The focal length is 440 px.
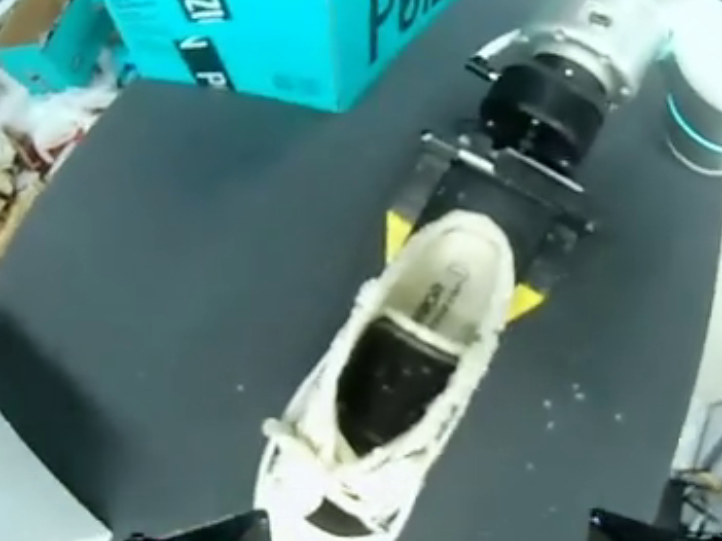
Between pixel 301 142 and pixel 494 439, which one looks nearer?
pixel 494 439

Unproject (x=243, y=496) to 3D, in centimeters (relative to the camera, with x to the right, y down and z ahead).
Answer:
(-8.6, 14.9, 26.3)

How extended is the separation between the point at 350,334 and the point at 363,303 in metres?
0.016

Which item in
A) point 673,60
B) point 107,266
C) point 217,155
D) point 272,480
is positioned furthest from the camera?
point 217,155

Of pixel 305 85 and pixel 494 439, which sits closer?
pixel 494 439

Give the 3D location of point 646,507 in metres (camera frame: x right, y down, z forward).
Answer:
(0.213, 0.170, 0.238)

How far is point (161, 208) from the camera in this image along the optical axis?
0.367m

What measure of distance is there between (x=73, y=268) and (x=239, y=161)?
187 millimetres

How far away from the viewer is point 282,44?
0.336m

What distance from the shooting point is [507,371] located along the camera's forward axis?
28.8 centimetres

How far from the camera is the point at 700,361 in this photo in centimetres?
28.5

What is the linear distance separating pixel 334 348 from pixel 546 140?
164 mm

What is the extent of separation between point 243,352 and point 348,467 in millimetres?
142

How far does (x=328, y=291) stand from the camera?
322 mm

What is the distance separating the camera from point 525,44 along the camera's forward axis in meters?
0.274

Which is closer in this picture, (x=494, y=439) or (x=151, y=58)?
(x=494, y=439)

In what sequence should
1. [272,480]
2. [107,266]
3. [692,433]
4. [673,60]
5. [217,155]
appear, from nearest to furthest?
[272,480], [673,60], [107,266], [217,155], [692,433]

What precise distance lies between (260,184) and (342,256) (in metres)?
0.104

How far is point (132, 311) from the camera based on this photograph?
0.327m

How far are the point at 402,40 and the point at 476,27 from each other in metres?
0.109

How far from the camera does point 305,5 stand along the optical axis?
0.287 metres

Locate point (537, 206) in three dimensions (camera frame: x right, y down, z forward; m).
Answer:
(0.145, -0.059, 0.344)

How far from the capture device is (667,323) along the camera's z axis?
0.298 m
